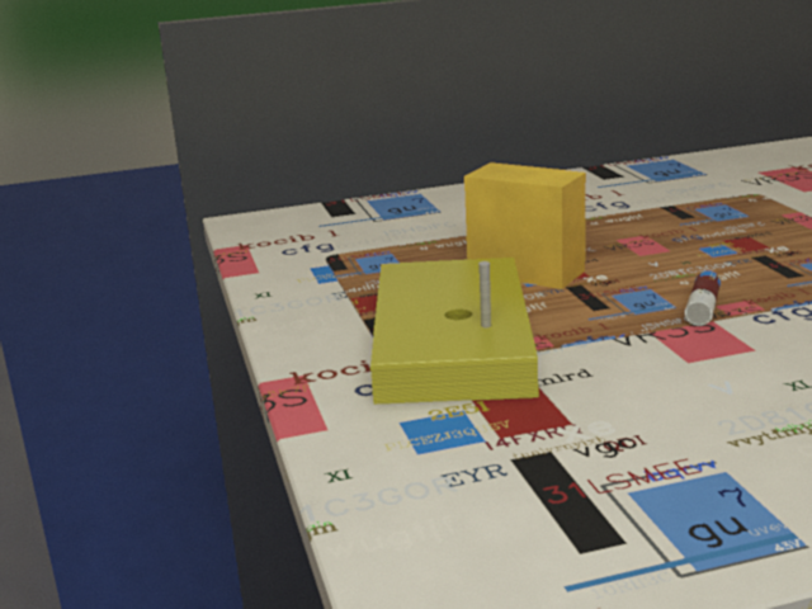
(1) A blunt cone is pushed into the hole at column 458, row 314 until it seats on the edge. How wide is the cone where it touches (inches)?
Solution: 0.9 in
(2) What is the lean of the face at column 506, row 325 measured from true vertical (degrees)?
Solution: 90 degrees
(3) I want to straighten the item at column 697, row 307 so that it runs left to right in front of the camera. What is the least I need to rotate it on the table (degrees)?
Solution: 69 degrees
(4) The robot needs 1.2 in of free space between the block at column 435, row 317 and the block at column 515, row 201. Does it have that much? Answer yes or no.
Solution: No
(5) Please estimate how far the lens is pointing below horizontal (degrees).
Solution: 22 degrees
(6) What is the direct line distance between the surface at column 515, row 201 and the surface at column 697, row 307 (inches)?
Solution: 7.3 in
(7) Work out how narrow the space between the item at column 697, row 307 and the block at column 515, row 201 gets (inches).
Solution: 4.1 in
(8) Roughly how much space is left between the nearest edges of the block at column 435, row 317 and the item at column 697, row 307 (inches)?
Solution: 5.0 in
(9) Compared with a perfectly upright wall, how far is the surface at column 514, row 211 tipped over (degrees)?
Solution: 0 degrees
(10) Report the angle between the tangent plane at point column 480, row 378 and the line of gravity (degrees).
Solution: 0 degrees
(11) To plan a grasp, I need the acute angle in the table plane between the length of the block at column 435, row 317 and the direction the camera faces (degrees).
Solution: 2 degrees
